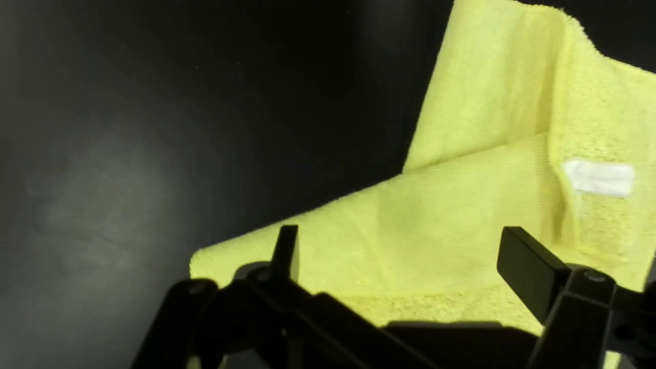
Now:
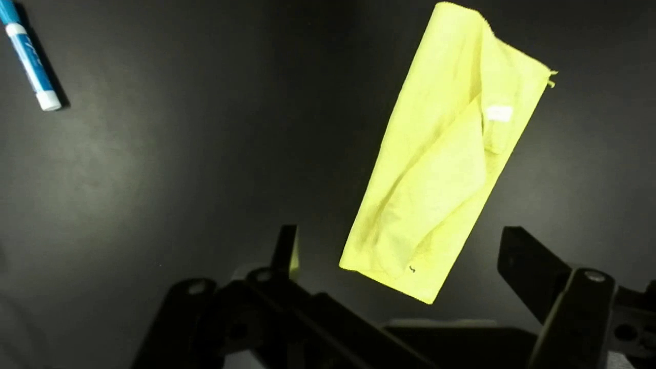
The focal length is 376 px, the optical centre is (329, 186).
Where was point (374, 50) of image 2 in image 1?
[351, 95]
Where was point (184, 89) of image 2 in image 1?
[32, 190]
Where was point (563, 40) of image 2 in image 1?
out of view
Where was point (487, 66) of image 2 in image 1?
[575, 103]
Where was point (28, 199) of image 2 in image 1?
out of view
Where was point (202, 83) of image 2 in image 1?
[60, 177]
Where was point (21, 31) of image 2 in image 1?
out of view
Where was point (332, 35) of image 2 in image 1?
[272, 77]
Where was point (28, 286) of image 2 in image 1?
out of view
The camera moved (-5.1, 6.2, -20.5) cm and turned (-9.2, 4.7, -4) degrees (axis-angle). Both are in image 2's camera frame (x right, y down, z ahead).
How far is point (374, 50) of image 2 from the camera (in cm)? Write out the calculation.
Match in image 1: (351, 95)
Lens distortion: small
Without the rotation = (351, 95) rotated by (9.2, -4.7, 4) degrees = (329, 29)
Disparity in x = 329 - 374 = -45 px
Pixels from centre = 329 - 329 = 0 px
Depth = (focal length · move right - pixels from centre · move ahead) / disparity = (376 · (-5.1) - 0 · (-20.5)) / (-45) = (-1917.6 - 0) / (-45) = -1917.6 / (-45) = 42.6 cm
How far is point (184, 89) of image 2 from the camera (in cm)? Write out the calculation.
Match in image 1: (32, 190)
Lens distortion: small
Without the rotation = (32, 190) rotated by (9.2, -4.7, 4) degrees = (-25, 103)
Disparity in x = -25 - 184 = -209 px
Pixels from centre = -25 - 329 = -354 px
Depth = (focal length · move right - pixels from centre · move ahead) / disparity = (376 · (-5.1) - (-354) · (-20.5)) / (-209) = (-1917.6 - 7257) / (-209) = -9174.6 / (-209) = 43.9 cm
